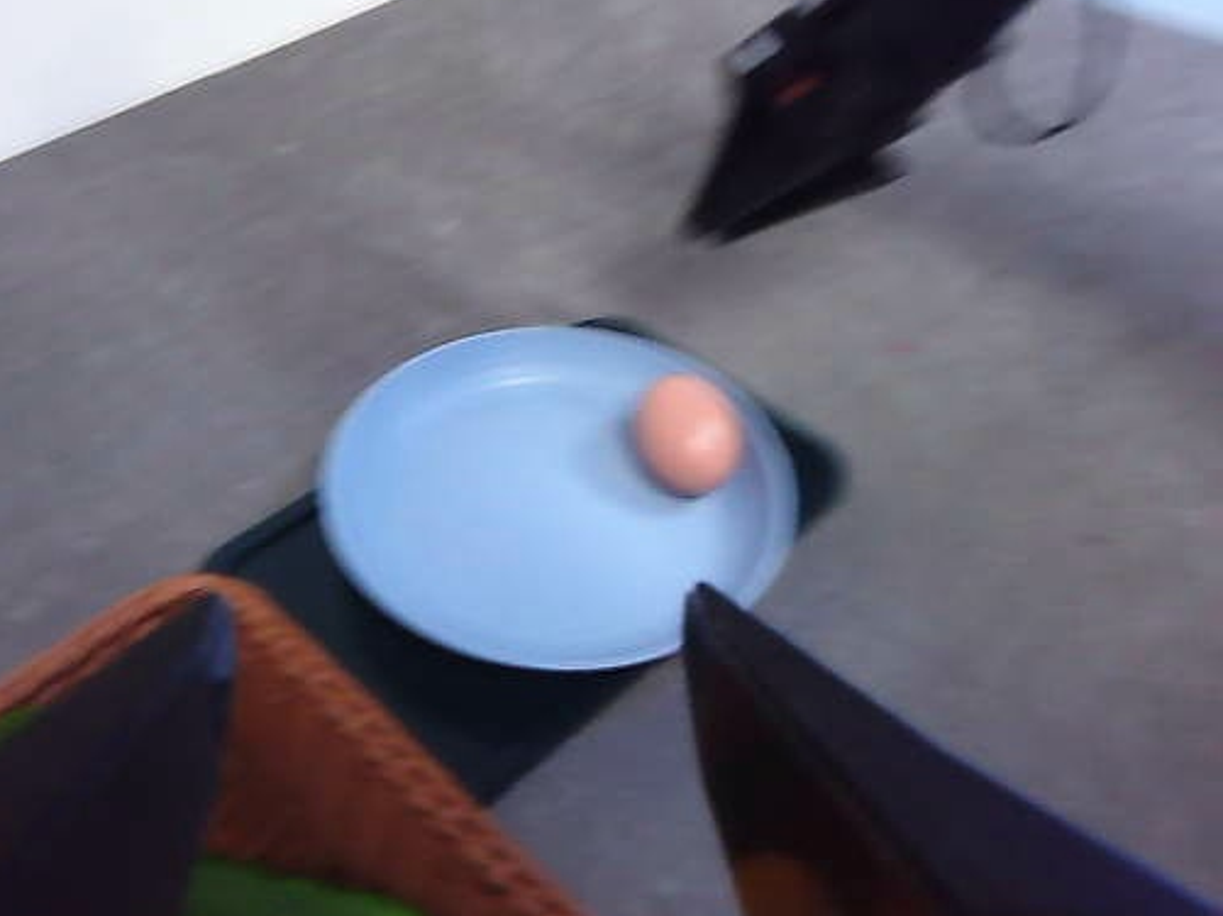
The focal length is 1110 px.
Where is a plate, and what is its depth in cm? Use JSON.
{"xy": [491, 511], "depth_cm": 50.7}
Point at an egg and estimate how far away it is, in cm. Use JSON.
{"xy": [692, 433], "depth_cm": 50.5}
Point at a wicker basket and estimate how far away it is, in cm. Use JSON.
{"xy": [313, 746], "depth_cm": 38.2}
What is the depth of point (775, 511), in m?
0.494
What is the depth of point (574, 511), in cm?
50.5
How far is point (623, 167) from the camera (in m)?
0.735
